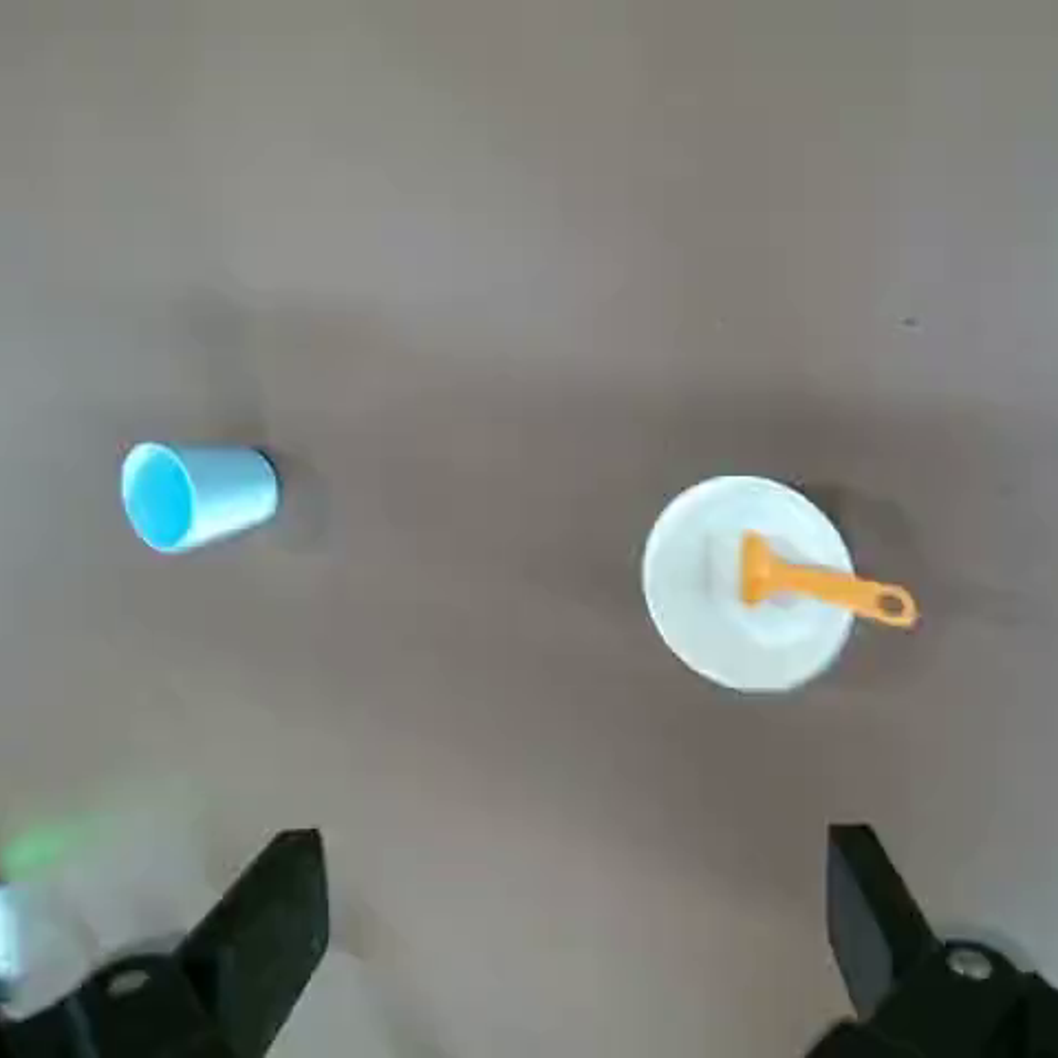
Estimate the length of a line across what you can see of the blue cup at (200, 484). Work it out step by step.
True size ≈ 6.8 cm
Endpoints: (200, 448), (200, 545)
Size in the image = 545 - 448 = 97 px
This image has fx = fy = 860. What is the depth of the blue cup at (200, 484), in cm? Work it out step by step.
Depth = focal length * true size / size in the image = 860 * 6.8 / 97 = 60.3 cm
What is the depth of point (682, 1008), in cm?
59.1
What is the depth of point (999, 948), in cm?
48.9
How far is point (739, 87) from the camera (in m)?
0.46
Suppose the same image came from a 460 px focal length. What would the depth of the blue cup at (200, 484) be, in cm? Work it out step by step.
Depth = focal length * true size / size in the image = 460 * 6.8 / 97 = 32.2 cm
